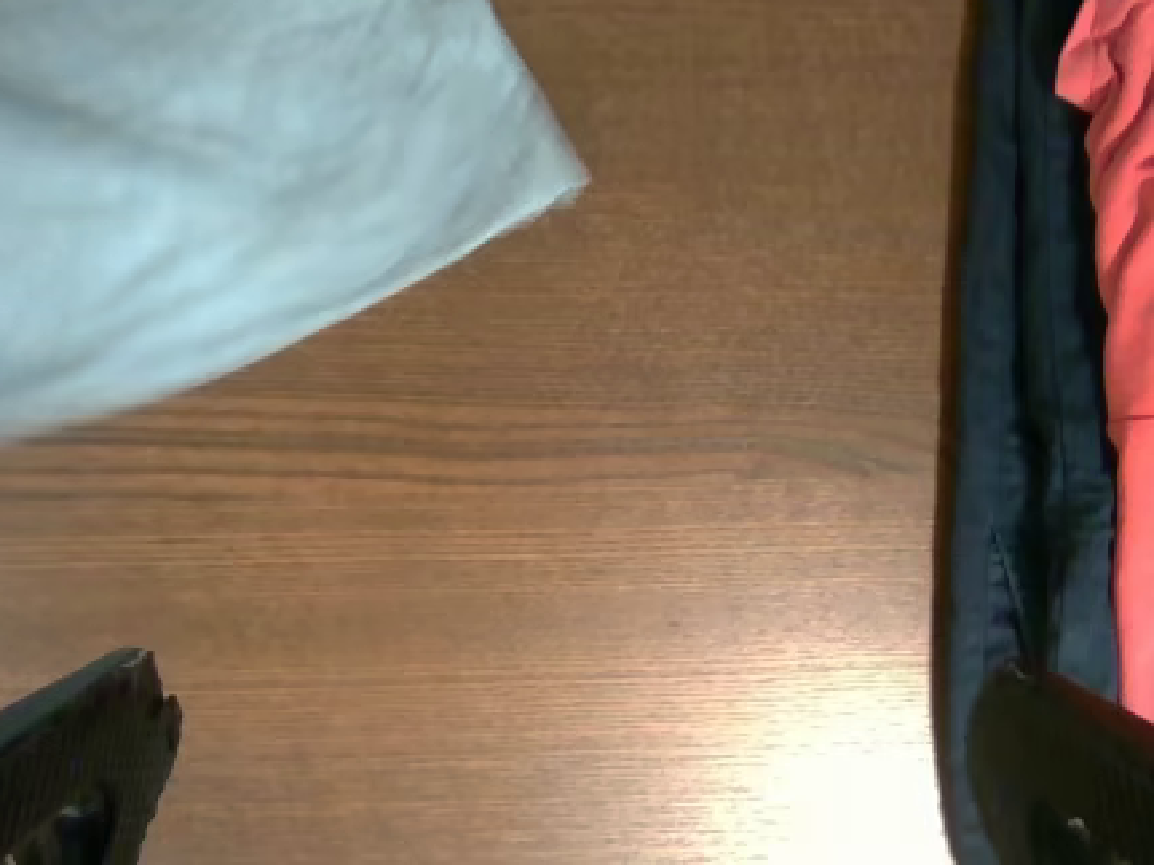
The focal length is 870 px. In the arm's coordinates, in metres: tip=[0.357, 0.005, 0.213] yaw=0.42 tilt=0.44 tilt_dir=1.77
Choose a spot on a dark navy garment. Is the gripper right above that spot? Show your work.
Dark navy garment: pixel (1037, 472)
Going straight down, the gripper lands at: (506, 479)
Gap right in the image ≈ 0.194 m
Gap up in the image ≈ 0.003 m
Image right, in the arm's axes = (cos(yaw), sin(yaw)) = (cos(0.42), sin(0.42)) = (0.913, 0.408)
Image up, in the arm's axes = (-sin(yaw), cos(yaw)) = (-0.408, 0.913)
Move = gap right × image right + gap up × image up = 0.194 × (0.913, 0.408) + 0.003 × (-0.408, 0.913) = (0.176, 0.082) m
Target = tip + move = (0.357, 0.005) + (0.176, 0.082) = (0.533, 0.087) m
Length of the move = √(0.176² + 0.082²) = 0.194 m
Lined up (within 0.02 m)? 0.194 ≥ 0.02, so no
